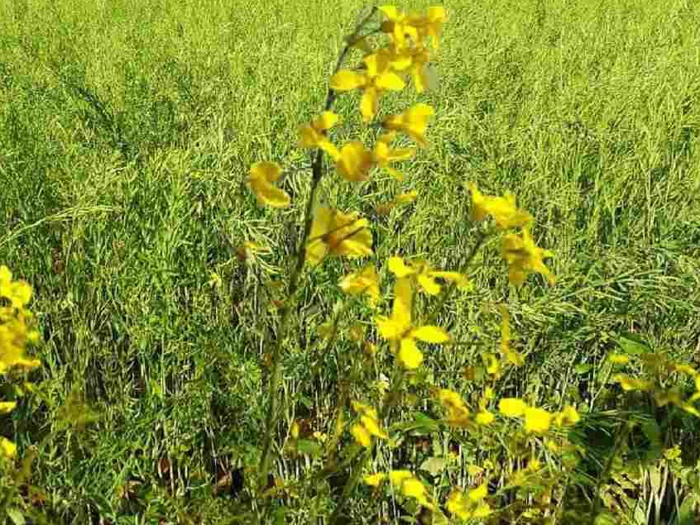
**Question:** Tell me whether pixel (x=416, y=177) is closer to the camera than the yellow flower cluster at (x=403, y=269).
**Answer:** No

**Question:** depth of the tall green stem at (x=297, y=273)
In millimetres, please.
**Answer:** 215 mm

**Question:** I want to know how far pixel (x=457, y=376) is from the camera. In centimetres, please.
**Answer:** 27.5 cm

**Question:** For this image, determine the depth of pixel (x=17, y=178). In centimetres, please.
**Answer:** 30.0 cm

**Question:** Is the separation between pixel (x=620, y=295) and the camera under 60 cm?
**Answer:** Yes

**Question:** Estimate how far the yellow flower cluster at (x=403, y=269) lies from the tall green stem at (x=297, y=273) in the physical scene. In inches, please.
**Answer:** 1.1 in

